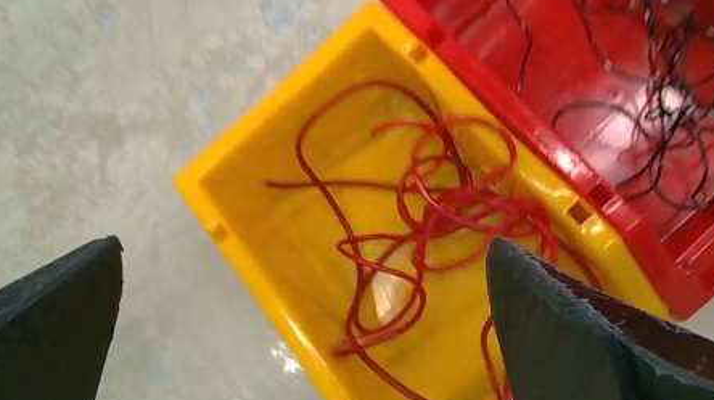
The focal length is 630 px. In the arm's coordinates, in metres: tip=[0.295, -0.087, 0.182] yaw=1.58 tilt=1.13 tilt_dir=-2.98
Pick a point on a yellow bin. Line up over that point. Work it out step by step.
Yellow bin: pixel (279, 236)
Spot straight below the gripper: (417, 284)
Error right in the picture ≈ -0.067 m
Error up in the picture ≈ 0.024 m
Picture right, in the arm's axes = (cos(yaw), sin(yaw)) = (cos(1.58), sin(1.58)) = (-0.009, 1.000)
Picture up, in the arm's axes = (-sin(yaw), cos(yaw)) = (-1.000, -0.009)
Move = error right · picture right + error up · picture up = -0.067 · (-0.009, 1.000) + 0.024 · (-1.000, -0.009) = (-0.023, -0.067) m
New position = tip + move = (0.295, -0.087) + (-0.023, -0.067) = (0.272, -0.154) m
Distance to move = √((-0.023)² + (-0.067)²) = 0.071 m
Already lined up (within 0.02 m)? 0.071 ≥ 0.02, so no
